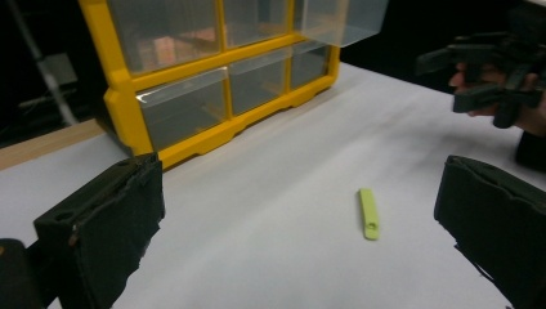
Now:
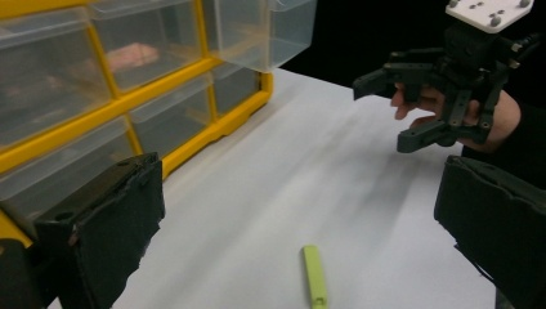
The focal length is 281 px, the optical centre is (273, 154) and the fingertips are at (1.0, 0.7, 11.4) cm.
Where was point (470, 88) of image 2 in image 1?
[529, 61]
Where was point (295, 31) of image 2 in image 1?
[369, 14]
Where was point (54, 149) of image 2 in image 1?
[180, 80]
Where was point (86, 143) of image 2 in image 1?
[199, 81]
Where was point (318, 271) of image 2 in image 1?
[371, 205]
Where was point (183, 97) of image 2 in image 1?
[269, 61]
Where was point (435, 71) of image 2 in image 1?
[497, 50]
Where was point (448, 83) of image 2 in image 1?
[508, 60]
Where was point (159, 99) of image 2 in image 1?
[251, 59]
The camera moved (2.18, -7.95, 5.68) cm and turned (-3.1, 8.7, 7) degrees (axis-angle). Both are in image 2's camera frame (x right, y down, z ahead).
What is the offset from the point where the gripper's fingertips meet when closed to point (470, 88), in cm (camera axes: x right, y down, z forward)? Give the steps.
In image 1: (529, 61)
Lens distortion: small
With the camera's turn undone = (529, 61) rotated by (3.1, -8.7, -7) degrees = (452, 30)
Parallax in y = 30 - 88 = -58 px
Pixels from centre = 30 - 154 = -124 px
Depth = (focal length × move down - pixels from centre × move ahead) / parallax = (281 × (-7.95) - (-124) × 5.68) / (-58) = (-2233.95 - (-704.32)) / (-58) = -1529.63 / (-58) = 26.4 cm
Right of the camera ≈ 18.8 cm
Down from the camera ≈ -6.3 cm
Offset = (right, down, depth) - fingertips = (18.8, -6.3, 26.4) - (1.0, 0.7, 11.4) = (17.8, -7.0, 15.0) cm
Would the fingertips close on that exact spot? no
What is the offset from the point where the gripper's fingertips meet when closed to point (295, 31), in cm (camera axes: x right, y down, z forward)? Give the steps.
In image 1: (369, 14)
Lens distortion: small
With the camera's turn undone = (369, 14) rotated by (3.1, -8.7, -7) degrees = (307, -8)
Parallax in y = -8 - 31 = -39 px
Pixels from centre = -8 - 154 = -162 px
Depth = (focal length × move down - pixels from centre × move ahead) / parallax = (281 × (-7.95) - (-162) × 5.68) / (-39) = (-2233.95 - (-920.16)) / (-39) = -1313.79 / (-39) = 33.7 cm
Right of the camera = (x - centre x) × depth / focal length = (295 - 273) × 33.7 / 281 = 2.6 cm
Down from the camera = (y - centre y) × depth / focal length = (31 - 154) × 33.7 / 281 = -14.8 cm
Offset = (right, down, depth) - fingertips = (2.6, -14.8, 33.7) - (1.0, 0.7, 11.4) = (1.6, -15.5, 22.3) cm
Would the fingertips close on that exact spot? no
